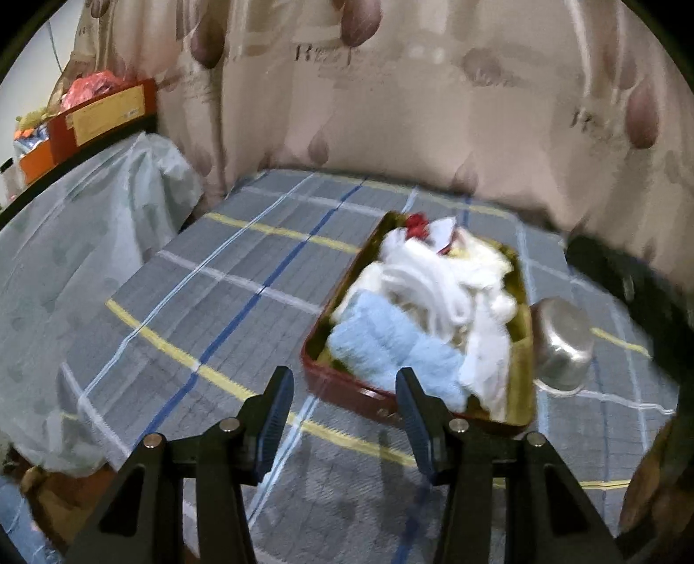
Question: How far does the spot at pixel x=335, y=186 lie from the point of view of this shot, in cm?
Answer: Somewhere near 49.2 cm.

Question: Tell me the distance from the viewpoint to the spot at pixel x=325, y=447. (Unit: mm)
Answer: I'd say 169 mm.

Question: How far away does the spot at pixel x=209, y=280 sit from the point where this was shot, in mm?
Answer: 293 mm or so.

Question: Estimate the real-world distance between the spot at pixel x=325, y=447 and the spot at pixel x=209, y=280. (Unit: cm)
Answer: It's about 22.9 cm.

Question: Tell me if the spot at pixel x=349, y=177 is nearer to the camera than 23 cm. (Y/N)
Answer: N

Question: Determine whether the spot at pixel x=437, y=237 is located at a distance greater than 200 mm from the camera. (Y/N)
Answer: Y

